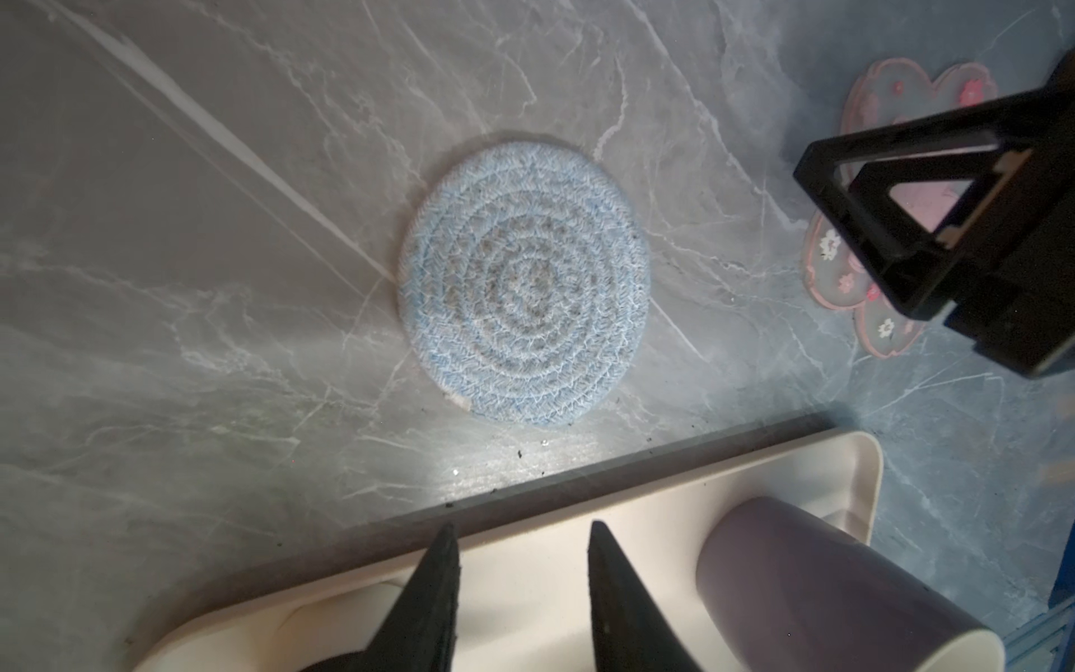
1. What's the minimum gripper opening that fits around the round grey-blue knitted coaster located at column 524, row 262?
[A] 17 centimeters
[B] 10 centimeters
B
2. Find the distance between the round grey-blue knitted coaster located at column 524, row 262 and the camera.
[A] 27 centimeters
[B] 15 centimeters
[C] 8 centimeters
B
